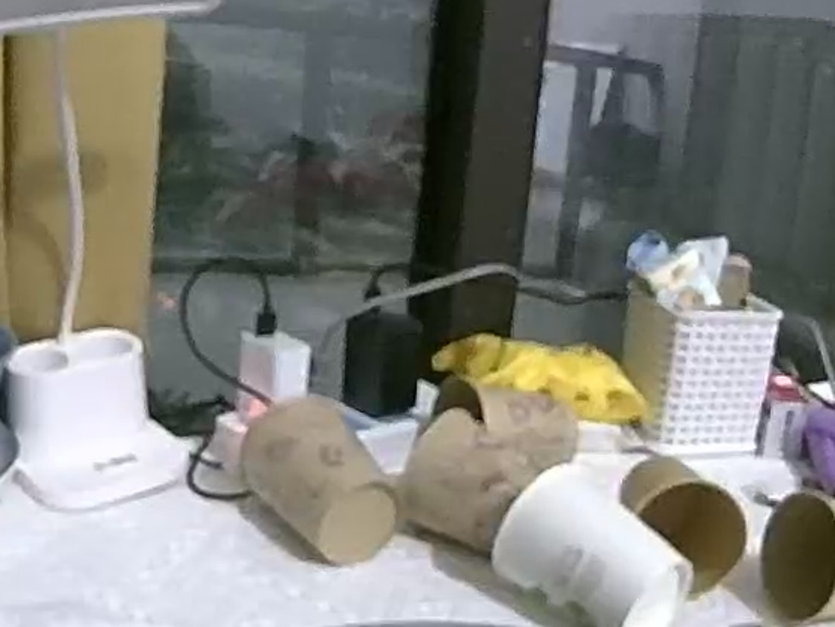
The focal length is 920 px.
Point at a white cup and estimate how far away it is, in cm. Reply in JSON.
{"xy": [565, 543], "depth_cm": 43.3}
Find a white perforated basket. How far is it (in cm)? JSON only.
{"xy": [699, 368], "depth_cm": 64.8}
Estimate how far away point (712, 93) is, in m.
0.831
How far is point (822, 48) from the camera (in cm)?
87.0
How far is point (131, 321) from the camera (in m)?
0.603
